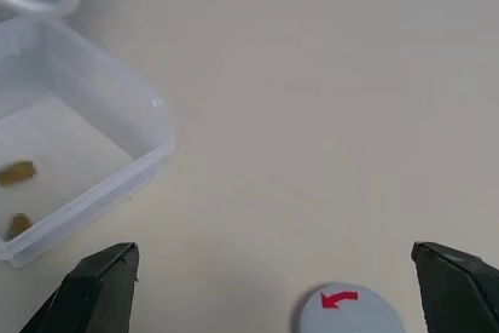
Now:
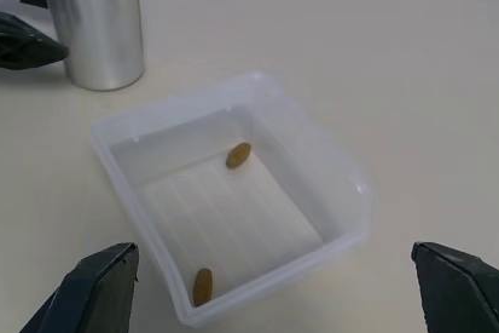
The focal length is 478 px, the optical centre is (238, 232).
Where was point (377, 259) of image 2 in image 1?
[189, 166]
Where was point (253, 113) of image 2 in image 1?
[43, 52]
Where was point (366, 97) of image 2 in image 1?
[162, 22]
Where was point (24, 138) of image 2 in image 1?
out of view
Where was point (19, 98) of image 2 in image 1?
out of view
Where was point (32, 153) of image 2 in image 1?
out of view
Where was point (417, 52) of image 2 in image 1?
out of view
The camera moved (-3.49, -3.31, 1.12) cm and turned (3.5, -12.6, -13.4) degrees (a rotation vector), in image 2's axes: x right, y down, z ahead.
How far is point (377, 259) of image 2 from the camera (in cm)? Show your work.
Match in image 1: (189, 166)
Lens distortion: small
With the camera's turn undone = (189, 166) rotated by (-3.5, 12.6, 13.4) degrees = (307, 198)
Shift in x = 307 - 377 = -70 px
Pixels from centre = 307 - 238 = 69 px
Depth = (focal length * move right - pixels from centre * move ahead) / shift = (478 * (-3.49) - 69 * 1.12) / (-70) = (-1668.22 - 77.28) / (-70) = -1745.5 / (-70) = 24.9 cm
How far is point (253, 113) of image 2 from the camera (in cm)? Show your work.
Match in image 1: (43, 52)
Lens distortion: small
With the camera's turn undone = (43, 52) rotated by (-3.5, 12.6, 13.4) degrees = (198, 67)
Shift in x = 198 - 253 = -55 px
Pixels from centre = 198 - 238 = -40 px
Depth = (focal length * move right - pixels from centre * move ahead) / shift = (478 * (-3.49) - (-40) * 1.12) / (-55) = (-1668.22 - (-44.8)) / (-55) = -1623.42 / (-55) = 29.5 cm
